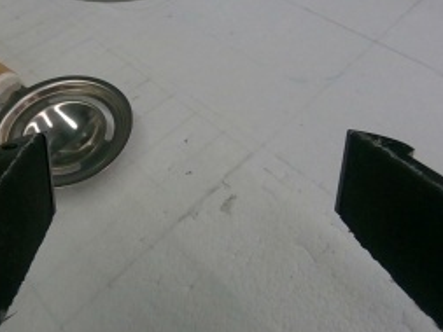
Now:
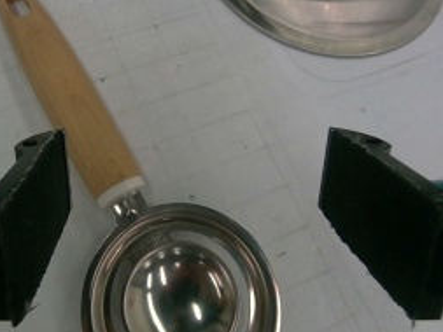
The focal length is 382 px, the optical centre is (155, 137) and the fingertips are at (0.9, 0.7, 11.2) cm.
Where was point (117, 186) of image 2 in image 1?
out of view
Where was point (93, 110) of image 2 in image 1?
out of view
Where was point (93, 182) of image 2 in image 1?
out of view
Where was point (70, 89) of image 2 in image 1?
out of view
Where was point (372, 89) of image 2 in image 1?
[173, 5]
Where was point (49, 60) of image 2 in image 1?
out of view
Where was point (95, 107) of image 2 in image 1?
out of view
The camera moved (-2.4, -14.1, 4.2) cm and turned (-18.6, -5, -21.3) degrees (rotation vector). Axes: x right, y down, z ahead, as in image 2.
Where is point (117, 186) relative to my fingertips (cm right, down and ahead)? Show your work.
In image 1: out of view, so can't triangulate
Depth: about 14.6 cm
Right of the camera = (x - centre x) * depth / focal length = (117 - 155) * 14.6 / 382 = -1.5 cm
Down from the camera = (y - centre y) * depth / focal length = (186 - 137) * 14.6 / 382 = 1.9 cm
From the fingertips = (right, down, depth) - fingertips = (-1.5, 1.9, 14.6) - (0.9, 0.7, 11.2) = (-2.4, 1.2, 3.4) cm
Between the fingers? no
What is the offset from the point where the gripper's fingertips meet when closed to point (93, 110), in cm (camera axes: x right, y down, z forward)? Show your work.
In image 1: out of view, so can't triangulate
Depth: about 15.7 cm
Right of the camera = (x - centre x) * depth / focal length = (93 - 155) * 15.7 / 382 = -2.5 cm
Down from the camera = (y - centre y) * depth / focal length = (110 - 137) * 15.7 / 382 = -1.1 cm
From the fingertips = (right, down, depth) - fingertips = (-2.5, -1.1, 15.7) - (0.9, 0.7, 11.2) = (-3.4, -1.8, 4.5) cm
Between the fingers? no
